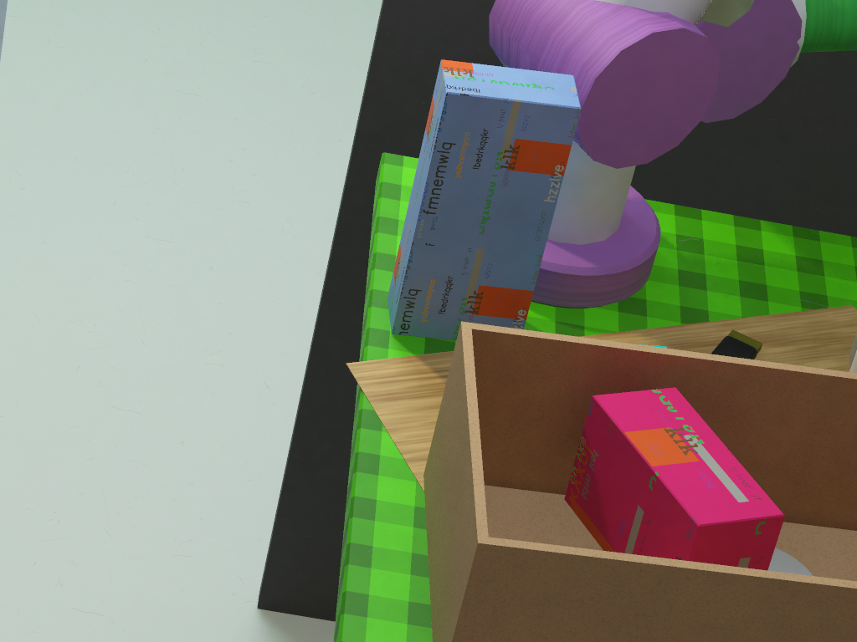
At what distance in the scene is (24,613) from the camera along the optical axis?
8.451ft

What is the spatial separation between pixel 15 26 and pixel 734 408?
5.661 ft

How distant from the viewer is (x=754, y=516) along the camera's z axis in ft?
5.43

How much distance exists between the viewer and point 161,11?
3.43 metres

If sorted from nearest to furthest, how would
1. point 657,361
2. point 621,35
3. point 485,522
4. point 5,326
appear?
point 485,522
point 657,361
point 621,35
point 5,326

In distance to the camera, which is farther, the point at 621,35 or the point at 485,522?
the point at 621,35

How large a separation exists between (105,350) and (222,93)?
510 mm

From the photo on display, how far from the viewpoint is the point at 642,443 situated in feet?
5.57

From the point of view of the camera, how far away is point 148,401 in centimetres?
284.4

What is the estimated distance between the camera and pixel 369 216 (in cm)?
238.5

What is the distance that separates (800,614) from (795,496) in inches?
8.33

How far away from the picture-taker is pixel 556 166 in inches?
73.26

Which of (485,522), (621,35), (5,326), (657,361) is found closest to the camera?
(485,522)

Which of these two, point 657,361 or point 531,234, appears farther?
point 531,234

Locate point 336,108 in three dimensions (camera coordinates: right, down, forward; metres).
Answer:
(-0.103, -0.240, 3.329)

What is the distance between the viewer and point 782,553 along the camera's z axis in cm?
176.4

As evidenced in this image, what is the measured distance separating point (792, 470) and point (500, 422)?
0.19 meters

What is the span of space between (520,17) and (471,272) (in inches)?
6.82

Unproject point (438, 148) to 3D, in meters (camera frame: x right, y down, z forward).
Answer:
(0.006, -0.108, 1.845)

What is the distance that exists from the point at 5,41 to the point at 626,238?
1458 mm

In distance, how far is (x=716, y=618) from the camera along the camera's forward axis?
5.347 ft

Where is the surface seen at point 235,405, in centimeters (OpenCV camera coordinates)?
(-18.7, 8.2, 286.5)

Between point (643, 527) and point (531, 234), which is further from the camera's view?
point (531, 234)
